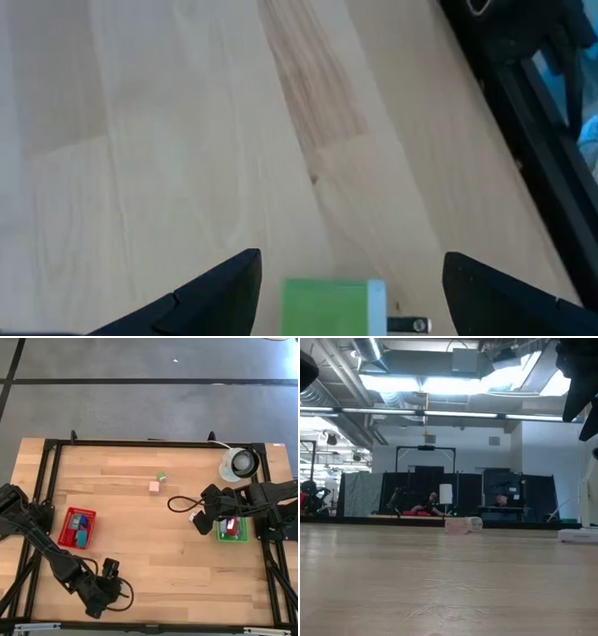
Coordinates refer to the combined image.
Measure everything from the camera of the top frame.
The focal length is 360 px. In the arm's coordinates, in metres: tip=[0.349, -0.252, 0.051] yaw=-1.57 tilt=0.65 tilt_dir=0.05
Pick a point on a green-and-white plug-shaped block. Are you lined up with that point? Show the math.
Green-and-white plug-shaped block: at (332, 323)
Where the gripper would land, going straight down: (346, 278)
Offset right in the picture: about -0.006 m
Offset up in the picture: about -0.017 m
Picture right, in the arm's axes = (cos(yaw), sin(yaw)) = (cos(-1.57), sin(-1.57)) = (0.001, -1.000)
Picture up, in the arm's axes = (-sin(yaw), cos(yaw)) = (1.000, 0.001)
Move = offset right * picture right + offset up * picture up = -0.006 * (0.001, -1.000) + (-0.017) * (1.000, 0.001) = (-0.017, 0.006) m
Goal = tip + move = (0.349, -0.252) + (-0.017, 0.006) = (0.332, -0.246) m
Length of the move = sqrt((-0.017)^2 + 0.006^2) = 0.018 m
Lined up (within 0.02 m)? 0.018 < 0.02, so yes
